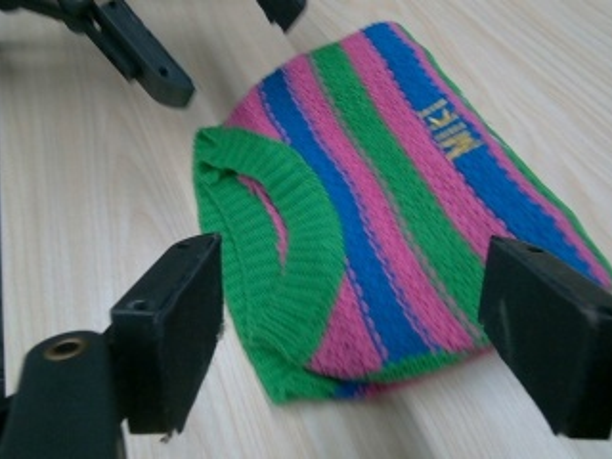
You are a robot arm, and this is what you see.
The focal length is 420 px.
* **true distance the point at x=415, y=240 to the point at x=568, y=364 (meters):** 0.090
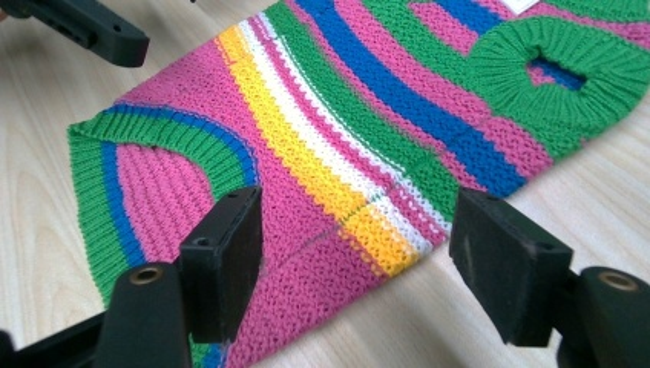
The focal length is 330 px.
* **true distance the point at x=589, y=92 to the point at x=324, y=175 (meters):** 0.114
